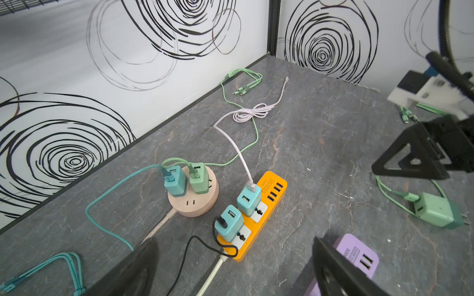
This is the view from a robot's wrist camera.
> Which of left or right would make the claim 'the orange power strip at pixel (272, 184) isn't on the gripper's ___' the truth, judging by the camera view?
Left
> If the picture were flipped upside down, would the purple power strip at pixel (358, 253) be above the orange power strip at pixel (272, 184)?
Yes
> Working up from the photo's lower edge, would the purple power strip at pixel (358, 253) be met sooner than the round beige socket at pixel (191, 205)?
Yes
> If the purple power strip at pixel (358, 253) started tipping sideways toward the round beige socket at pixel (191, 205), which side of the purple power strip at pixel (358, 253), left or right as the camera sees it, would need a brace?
Left
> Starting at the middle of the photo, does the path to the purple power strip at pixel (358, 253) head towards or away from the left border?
Away from
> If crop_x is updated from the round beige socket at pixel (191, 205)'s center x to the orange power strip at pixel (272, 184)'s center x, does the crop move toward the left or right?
Right
